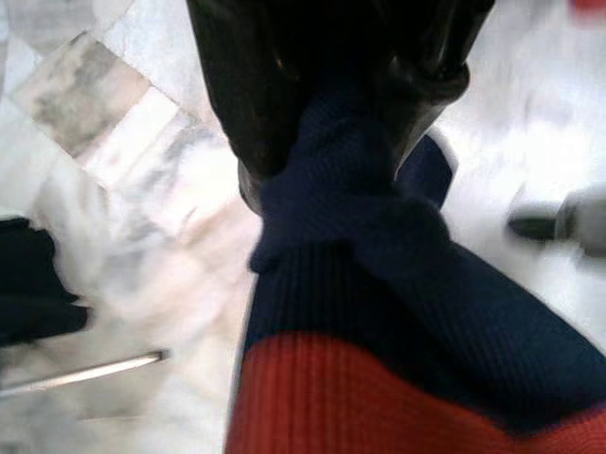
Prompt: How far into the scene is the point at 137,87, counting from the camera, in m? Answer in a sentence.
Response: The point at 137,87 lies at roughly 0.952 meters from the camera.

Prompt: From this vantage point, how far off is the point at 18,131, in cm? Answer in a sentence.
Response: The point at 18,131 has a depth from the camera of 104.7 centimeters.

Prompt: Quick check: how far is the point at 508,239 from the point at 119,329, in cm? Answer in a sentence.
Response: The distance from the point at 508,239 to the point at 119,329 is 92.1 centimeters.

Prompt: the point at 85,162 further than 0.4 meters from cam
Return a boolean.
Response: True

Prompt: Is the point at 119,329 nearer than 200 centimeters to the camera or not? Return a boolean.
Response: True

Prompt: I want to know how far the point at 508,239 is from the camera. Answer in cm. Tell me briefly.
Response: The point at 508,239 is at a depth of 70.8 centimeters.

